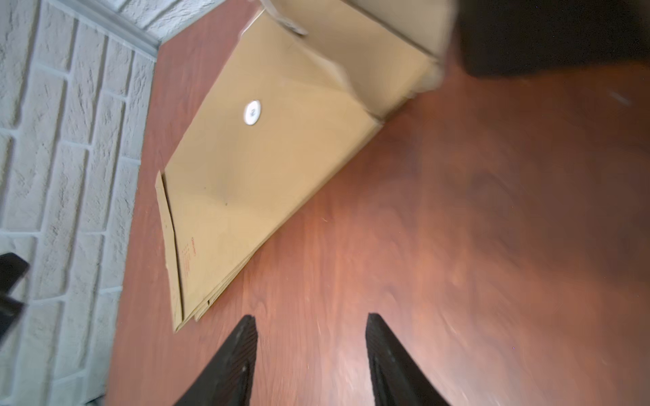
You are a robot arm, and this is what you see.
<question>Estimate the sideways and vertical offset of the white button located at (254, 107) from the gripper's line of sight. Use centimetres.</question>
<answer>Needs 6.5 centimetres to the left and 6.1 centimetres up to point at the white button located at (254, 107).</answer>
